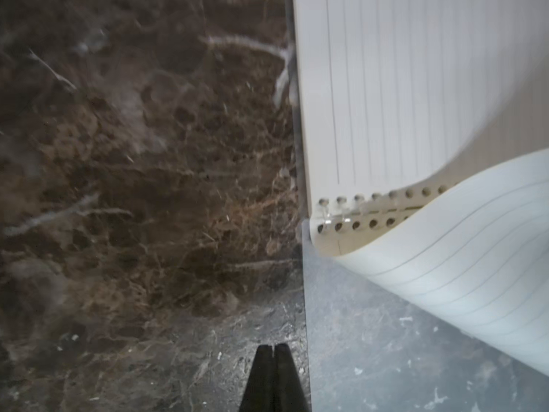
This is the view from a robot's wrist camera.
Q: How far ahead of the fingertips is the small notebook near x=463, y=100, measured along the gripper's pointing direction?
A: Estimated 8.9 cm.
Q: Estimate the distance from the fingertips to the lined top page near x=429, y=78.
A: Roughly 15.5 cm.
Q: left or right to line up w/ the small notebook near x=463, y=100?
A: That's right.
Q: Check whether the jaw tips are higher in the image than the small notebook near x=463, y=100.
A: No.
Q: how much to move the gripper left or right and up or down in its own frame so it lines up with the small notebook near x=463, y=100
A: It's 10.8 cm right and 8.1 cm up.
